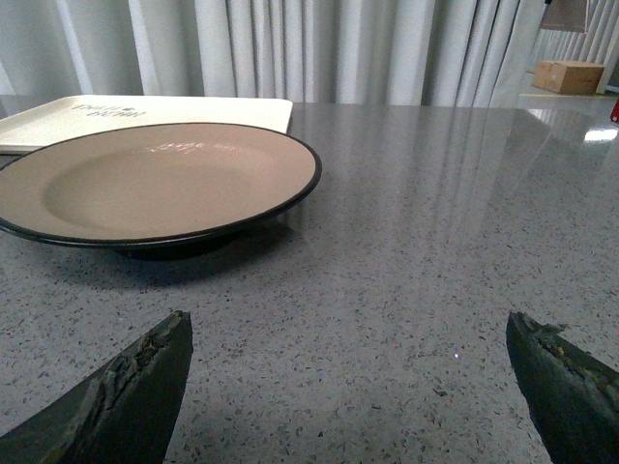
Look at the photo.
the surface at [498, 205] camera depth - 0.34 metres
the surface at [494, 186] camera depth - 0.38 metres
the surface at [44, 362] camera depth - 0.18 metres
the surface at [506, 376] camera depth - 0.18 metres
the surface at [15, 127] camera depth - 0.52 metres
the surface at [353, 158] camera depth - 0.45 metres
